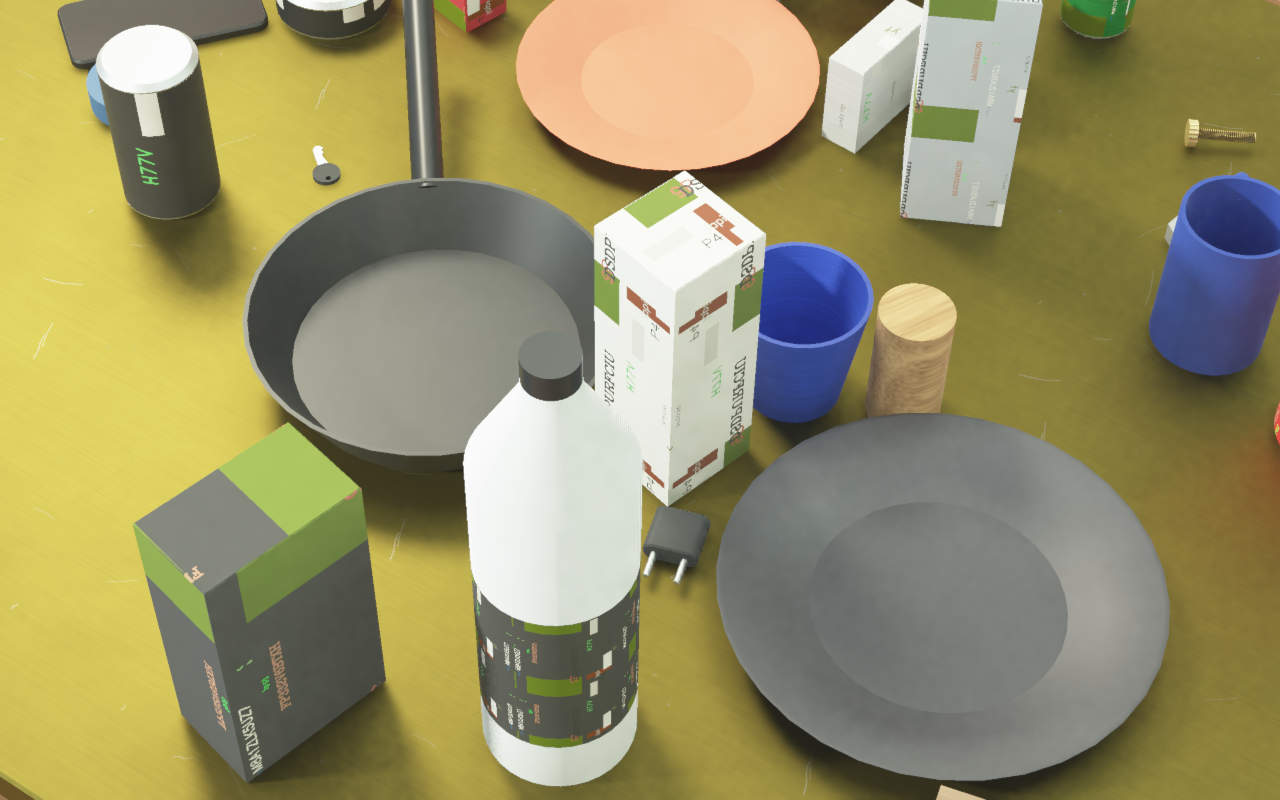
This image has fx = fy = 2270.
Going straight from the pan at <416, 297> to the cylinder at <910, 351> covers 0.3 m.
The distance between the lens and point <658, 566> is 1.4 m.
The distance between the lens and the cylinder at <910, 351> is 1.4 m.
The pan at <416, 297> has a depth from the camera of 1.5 m.
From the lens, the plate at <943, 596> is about 1.3 m away.
